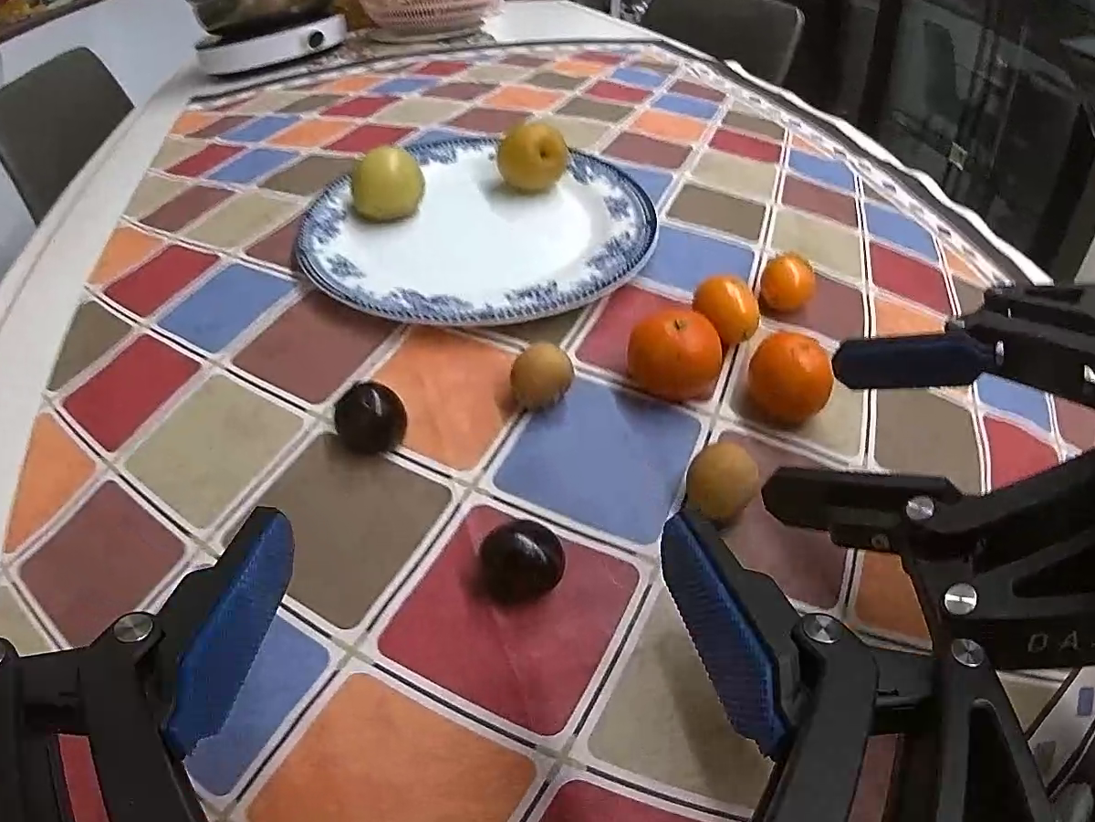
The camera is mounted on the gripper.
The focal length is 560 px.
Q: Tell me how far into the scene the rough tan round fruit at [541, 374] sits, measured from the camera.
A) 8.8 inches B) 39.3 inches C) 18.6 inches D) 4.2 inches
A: A
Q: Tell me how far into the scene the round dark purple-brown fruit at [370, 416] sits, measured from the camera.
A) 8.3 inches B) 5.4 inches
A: A
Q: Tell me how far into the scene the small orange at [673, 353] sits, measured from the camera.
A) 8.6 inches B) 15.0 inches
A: A
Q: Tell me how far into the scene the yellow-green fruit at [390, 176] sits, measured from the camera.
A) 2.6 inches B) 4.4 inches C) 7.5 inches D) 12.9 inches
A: D
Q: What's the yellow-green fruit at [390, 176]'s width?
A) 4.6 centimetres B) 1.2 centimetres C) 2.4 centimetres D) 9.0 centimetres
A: A
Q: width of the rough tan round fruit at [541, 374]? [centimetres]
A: 2.8 centimetres
